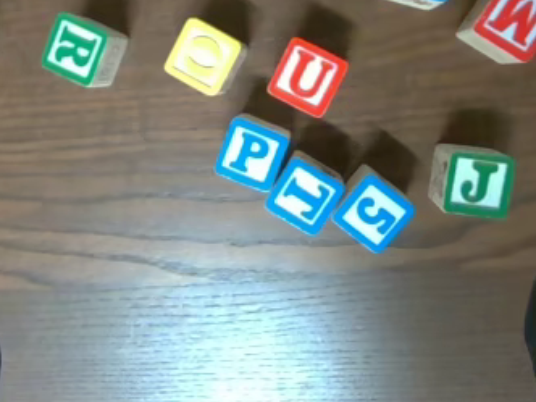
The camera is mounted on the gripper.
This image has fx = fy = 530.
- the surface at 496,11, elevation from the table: 3.1 cm
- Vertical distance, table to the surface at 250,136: 3.1 cm
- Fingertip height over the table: 19.8 cm
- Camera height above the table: 28.7 cm
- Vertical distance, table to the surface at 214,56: 3.0 cm
